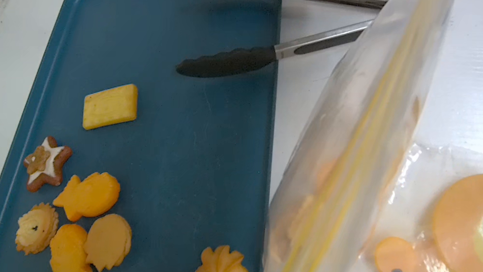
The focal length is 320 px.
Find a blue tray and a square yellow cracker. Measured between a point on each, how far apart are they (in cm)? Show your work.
Blue tray: pixel (188, 159), depth ≈ 29.3 cm
Square yellow cracker: pixel (111, 106), depth ≈ 31.8 cm
Difference across the image ≈ 9.4 cm
Depth difference = 31.8 - 29.3 = 2.5 cm
Distance = √(difference across the image² + depth difference²) = √(9.4² + 2.5²) = 9.7 cm
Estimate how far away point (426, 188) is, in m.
0.252
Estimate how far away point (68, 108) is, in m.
0.341
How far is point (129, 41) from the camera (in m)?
0.356
